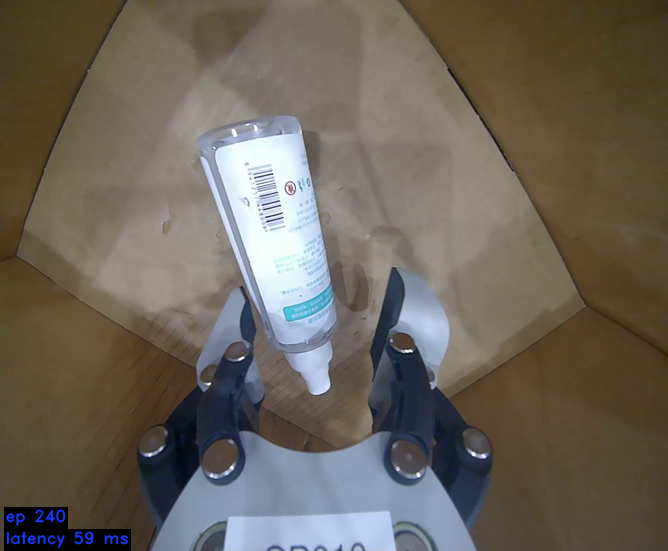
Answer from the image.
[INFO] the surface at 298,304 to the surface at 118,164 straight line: 4.4 in.
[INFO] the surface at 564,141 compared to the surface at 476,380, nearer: The surface at 564,141.
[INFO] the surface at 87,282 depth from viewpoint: 5.4 in.
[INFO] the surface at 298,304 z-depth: 4.3 in.
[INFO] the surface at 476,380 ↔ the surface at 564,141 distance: 6.5 in.
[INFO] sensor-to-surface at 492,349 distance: 6.9 in.
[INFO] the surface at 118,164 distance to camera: 4.5 in.
